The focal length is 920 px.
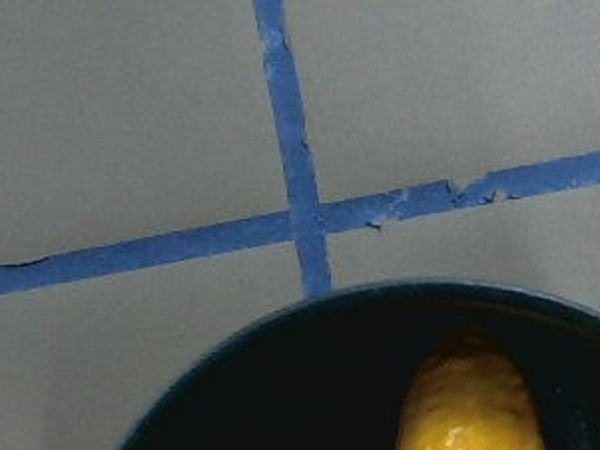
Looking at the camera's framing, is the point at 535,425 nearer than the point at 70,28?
Yes

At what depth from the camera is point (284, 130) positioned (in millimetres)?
308

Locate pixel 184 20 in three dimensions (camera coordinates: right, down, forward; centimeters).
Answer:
(-3.9, -6.8, 31.9)

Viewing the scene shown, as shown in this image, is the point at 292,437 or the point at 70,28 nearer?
the point at 292,437

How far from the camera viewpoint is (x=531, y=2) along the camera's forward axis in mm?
297

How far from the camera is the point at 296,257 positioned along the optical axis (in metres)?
0.30

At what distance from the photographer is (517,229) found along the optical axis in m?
0.29

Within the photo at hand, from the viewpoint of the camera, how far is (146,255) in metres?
0.31

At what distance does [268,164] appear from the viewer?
0.31 m

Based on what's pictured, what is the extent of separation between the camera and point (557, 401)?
10.68 inches

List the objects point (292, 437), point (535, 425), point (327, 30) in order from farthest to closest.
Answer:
point (327, 30) → point (292, 437) → point (535, 425)

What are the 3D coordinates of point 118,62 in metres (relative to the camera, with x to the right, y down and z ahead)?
(-0.061, -0.055, 0.321)

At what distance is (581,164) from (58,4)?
0.18 metres

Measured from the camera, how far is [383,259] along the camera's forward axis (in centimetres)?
29.7

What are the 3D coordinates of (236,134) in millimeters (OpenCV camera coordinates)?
(-21, -30, 311)

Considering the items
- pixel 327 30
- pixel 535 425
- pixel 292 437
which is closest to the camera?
pixel 535 425

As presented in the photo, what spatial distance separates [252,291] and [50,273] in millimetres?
70

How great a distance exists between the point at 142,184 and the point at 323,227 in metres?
0.06

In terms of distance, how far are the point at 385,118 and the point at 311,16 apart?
42mm

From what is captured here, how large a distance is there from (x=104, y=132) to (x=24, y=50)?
41 millimetres

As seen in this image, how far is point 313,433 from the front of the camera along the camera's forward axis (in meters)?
0.29

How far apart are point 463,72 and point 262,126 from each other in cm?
6.8
